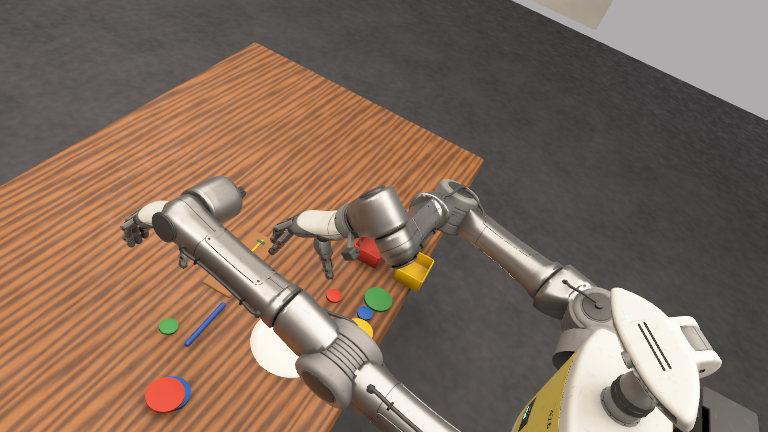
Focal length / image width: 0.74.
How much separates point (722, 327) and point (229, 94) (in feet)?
9.14

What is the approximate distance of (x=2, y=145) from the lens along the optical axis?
253.1 cm

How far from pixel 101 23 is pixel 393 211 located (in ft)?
10.48

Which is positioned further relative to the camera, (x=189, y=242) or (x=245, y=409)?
(x=245, y=409)

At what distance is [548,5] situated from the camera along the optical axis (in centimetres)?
583.6

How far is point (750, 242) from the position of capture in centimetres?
374.4

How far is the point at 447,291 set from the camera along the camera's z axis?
105.14 inches

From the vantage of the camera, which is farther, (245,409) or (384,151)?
(384,151)

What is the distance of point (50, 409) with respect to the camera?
106.9 centimetres

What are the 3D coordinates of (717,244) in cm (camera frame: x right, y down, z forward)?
(211.7, 18.1, 361.5)

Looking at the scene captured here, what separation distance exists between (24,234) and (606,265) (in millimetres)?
2765

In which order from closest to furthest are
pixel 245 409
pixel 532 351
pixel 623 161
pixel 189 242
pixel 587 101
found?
pixel 189 242 < pixel 245 409 < pixel 532 351 < pixel 623 161 < pixel 587 101

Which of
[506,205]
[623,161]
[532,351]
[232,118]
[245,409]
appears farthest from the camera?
[623,161]

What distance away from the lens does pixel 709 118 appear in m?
5.01

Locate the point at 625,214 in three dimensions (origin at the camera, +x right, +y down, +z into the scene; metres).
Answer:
(1.509, -0.009, 3.558)

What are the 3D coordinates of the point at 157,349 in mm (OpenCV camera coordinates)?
(-482, 284, 1212)

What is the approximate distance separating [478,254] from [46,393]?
7.055 ft

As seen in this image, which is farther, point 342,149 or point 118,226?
point 342,149

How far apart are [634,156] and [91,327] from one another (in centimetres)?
386.2

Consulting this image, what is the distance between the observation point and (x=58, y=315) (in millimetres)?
1203

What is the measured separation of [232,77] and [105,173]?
0.64m

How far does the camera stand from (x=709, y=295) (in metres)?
3.22

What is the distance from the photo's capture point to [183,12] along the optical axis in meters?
3.76
